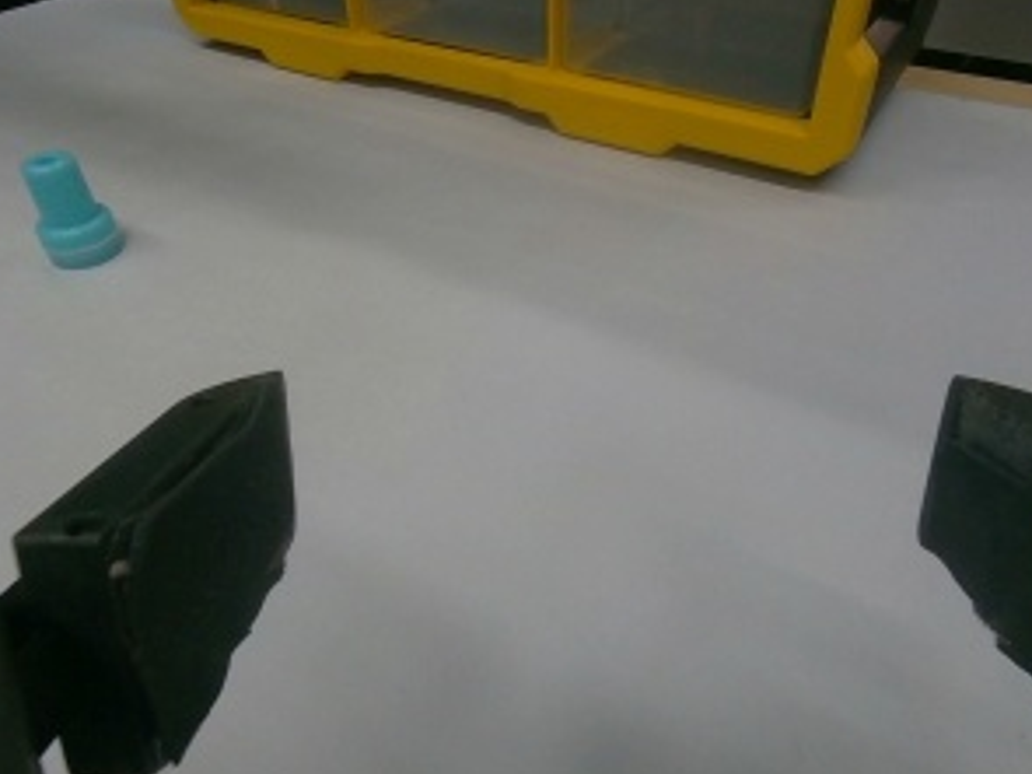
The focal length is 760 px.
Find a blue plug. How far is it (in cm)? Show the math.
Pixel: (71, 215)
Edges: (35, 231), (93, 193)
Apparent span = √((93 − 35)² + (231 − 193)²) = 69 px
Physical span ≈ 2.5 cm
Depth = focal length × physical span ÷ apparent span = 760 × 2.5 ÷ 69 = 27.5 cm
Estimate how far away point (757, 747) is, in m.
0.147
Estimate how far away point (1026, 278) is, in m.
0.258
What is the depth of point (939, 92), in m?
0.378
